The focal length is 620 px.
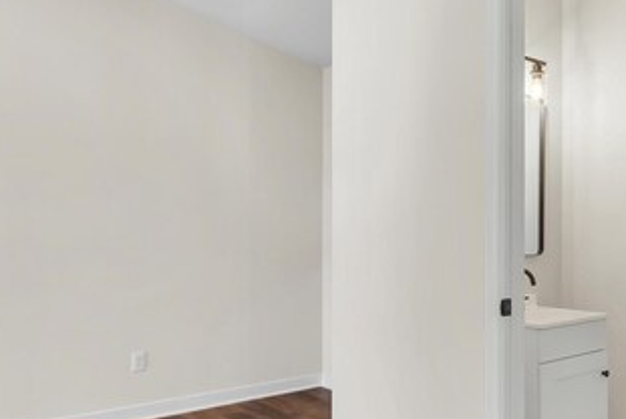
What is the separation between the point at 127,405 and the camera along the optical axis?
418 centimetres

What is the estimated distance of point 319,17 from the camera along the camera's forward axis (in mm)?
4124

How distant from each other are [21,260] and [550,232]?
2993 millimetres

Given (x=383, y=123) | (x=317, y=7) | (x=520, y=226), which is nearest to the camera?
(x=520, y=226)

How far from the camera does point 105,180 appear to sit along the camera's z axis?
164 inches

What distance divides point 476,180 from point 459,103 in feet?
0.99

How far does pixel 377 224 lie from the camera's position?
8.86 feet

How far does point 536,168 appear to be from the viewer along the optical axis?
3121mm

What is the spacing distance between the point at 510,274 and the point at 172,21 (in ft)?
10.3

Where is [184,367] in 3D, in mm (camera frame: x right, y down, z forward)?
(-829, 1059, 4373)

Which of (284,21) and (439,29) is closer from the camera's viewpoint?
(439,29)

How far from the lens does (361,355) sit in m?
2.78

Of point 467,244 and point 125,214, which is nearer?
point 467,244

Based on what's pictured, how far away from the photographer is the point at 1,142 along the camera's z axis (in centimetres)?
390

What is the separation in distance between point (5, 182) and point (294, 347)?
7.11ft

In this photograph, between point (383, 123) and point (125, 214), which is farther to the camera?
point (125, 214)

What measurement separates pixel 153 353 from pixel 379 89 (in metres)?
2.50

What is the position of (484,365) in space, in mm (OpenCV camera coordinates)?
(602, 550, 2114)

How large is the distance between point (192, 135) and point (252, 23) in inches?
34.0

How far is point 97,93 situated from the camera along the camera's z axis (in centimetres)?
415

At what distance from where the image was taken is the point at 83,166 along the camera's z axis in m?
4.11

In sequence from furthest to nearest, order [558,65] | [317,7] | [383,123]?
1. [317,7]
2. [558,65]
3. [383,123]

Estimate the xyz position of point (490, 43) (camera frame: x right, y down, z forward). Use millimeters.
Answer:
(620, -581, 2124)
